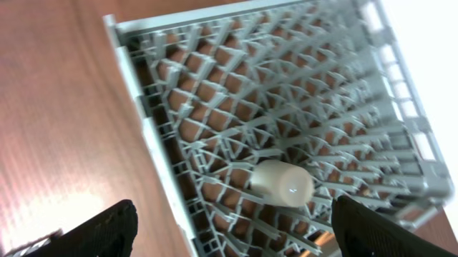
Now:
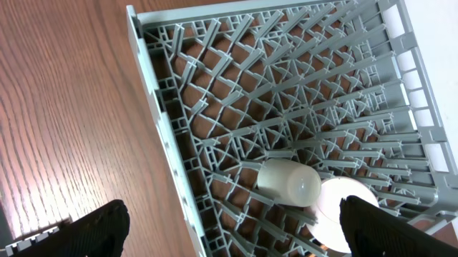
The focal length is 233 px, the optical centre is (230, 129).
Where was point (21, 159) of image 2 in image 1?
[8, 174]
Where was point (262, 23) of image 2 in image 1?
[243, 25]
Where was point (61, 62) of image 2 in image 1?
[44, 75]
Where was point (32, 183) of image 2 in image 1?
[20, 197]
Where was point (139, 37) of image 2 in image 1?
[120, 46]
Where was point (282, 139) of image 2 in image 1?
[270, 138]
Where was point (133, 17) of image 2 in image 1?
[112, 27]
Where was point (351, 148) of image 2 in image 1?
[339, 142]
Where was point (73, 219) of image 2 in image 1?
[64, 230]
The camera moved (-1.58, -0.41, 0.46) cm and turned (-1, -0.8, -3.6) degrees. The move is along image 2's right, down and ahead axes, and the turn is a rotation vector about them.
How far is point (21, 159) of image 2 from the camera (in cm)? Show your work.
Same point in image 1: (8, 174)
Lens distortion: small
With the camera's turn undone = (8, 174) rotated by (1, 0.8, 3.6) degrees = (12, 156)
Shift in x = 12 - 21 = -9 px, too small to triangulate
Estimated depth: about 32.1 cm
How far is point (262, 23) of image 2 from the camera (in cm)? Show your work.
Same point in image 1: (243, 25)
Lens distortion: small
With the camera's turn undone = (243, 25) rotated by (1, 0.8, 3.6) degrees = (253, 21)
Shift in x = 253 - 262 = -9 px, too small to triangulate
Estimated depth: about 44.2 cm
